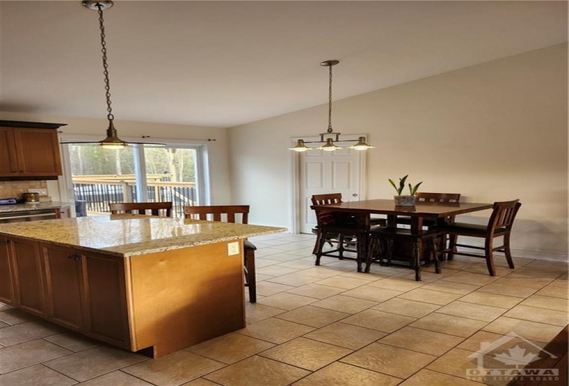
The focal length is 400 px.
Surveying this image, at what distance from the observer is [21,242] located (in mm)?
3033

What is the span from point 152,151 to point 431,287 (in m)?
5.12

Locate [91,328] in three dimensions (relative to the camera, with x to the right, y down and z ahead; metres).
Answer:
(-1.27, 0.89, 2.59)

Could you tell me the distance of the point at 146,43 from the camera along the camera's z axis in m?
3.41

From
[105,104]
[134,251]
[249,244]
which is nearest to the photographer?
[134,251]

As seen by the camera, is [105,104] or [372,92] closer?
[105,104]

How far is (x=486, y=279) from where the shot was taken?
4137 millimetres

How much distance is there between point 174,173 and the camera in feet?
24.2

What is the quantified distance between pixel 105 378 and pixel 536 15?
4.62 metres

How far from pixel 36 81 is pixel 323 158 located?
4275mm

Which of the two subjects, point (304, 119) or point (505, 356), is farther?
point (304, 119)

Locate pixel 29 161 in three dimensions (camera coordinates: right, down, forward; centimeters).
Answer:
(-322, -40, 500)

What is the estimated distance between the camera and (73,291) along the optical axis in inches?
105

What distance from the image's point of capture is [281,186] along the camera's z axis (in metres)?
7.35

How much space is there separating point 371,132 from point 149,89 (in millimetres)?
3343

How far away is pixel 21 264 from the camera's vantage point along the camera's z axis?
10.1 ft

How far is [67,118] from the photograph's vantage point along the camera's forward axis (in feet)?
18.8

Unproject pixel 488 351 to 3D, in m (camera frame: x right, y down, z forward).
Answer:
(1.31, 1.01, 2.53)

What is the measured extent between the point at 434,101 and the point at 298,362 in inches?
174

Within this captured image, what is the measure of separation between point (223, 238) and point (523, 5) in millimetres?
3270

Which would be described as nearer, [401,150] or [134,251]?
[134,251]

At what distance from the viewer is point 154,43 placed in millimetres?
3428

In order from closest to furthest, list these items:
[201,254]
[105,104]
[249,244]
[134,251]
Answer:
[134,251], [201,254], [249,244], [105,104]
